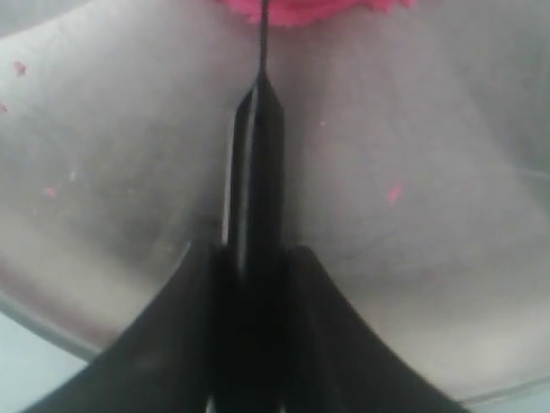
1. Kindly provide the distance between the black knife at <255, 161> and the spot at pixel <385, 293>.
Roughly 1.8 inches.
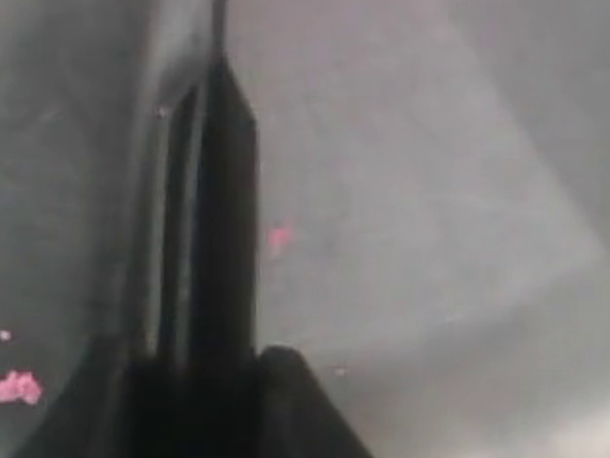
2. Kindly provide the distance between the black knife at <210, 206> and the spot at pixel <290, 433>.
Roughly 1.3 inches.
